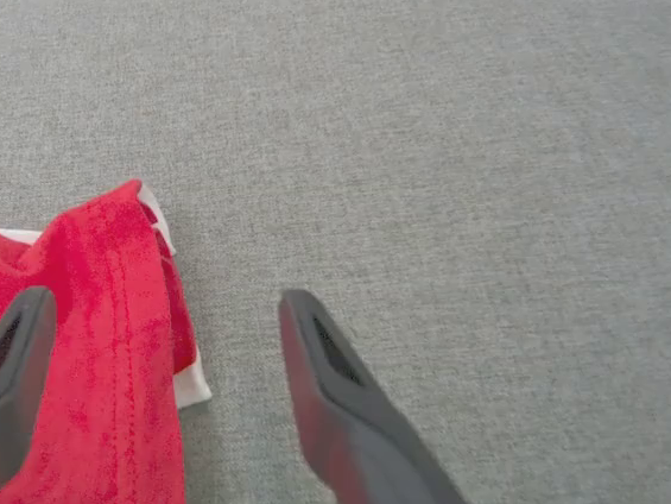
### Not the pixel distance, the real one: how far is the spot at (614,442) from the spot at (369,348)?
(A) 3.2 cm (B) 1.6 cm (C) 13.1 cm (D) 6.5 cm
D

### The spot at (240,61) is how far from the camera?
(A) 6.6 cm (B) 12.9 cm (C) 48.6 cm (D) 25.0 cm
D

### What margin of depth does the spot at (341,36) have over the spot at (369,348)?
(A) 27.8 cm (B) 15.2 cm (C) 4.6 cm (D) 8.4 cm
D

### What is the depth value of the spot at (431,172)?
(A) 36.3 cm (B) 59.0 cm (C) 95.9 cm (D) 22.3 cm
D

### What distance is the spot at (614,442) from the camera at?
(A) 35.3 cm (B) 25.1 cm (C) 17.8 cm (D) 49.6 cm
C

### Estimate the camera's range to the spot at (607,432).
(A) 18.0 cm (B) 12.5 cm
A

### Distance from the spot at (455,294) to the spot at (341,36)?
(A) 6.2 cm (B) 13.3 cm
B

### Looking at this photo, what's the depth of the spot at (455,294)?
(A) 10.7 cm (B) 19.6 cm (C) 5.8 cm (D) 36.0 cm
B

